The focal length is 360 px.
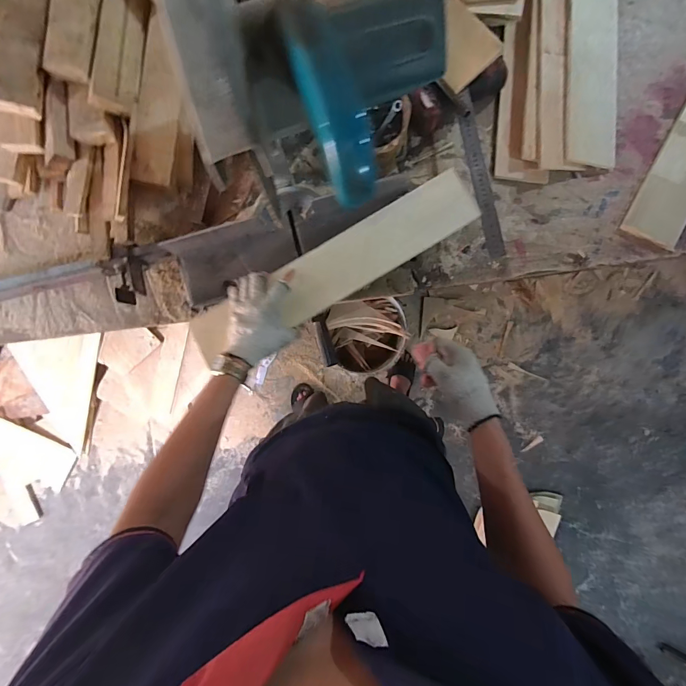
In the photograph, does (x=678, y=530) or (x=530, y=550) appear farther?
(x=678, y=530)

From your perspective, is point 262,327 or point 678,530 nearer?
point 262,327

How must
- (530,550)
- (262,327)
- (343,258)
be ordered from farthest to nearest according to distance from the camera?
(343,258)
(262,327)
(530,550)

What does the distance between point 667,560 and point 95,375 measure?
2220mm

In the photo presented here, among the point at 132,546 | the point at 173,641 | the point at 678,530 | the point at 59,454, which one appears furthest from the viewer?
the point at 59,454

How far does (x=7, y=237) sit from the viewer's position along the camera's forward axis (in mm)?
742

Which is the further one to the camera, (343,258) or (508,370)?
(508,370)

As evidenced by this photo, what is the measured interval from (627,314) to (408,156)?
122.1cm

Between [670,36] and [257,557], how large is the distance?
1.13 m

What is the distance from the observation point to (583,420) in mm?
1330

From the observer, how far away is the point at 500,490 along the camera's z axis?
1.556 ft

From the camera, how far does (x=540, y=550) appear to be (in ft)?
1.45

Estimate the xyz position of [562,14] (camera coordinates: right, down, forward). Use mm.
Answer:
(409, -612, 667)

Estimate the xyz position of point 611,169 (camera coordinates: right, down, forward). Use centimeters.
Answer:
(51.5, -33.2, 68.7)

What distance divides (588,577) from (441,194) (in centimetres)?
149.8

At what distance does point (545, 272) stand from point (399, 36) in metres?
0.51

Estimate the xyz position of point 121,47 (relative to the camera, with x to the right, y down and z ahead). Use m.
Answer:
(-0.371, -0.495, 0.600)

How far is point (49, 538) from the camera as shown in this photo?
1476 millimetres

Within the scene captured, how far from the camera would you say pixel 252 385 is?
1.45m

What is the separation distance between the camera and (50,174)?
27.16 inches

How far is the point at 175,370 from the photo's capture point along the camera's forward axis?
4.654ft

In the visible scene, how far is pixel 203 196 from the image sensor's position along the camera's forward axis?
69.0 cm

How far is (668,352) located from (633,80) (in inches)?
41.67
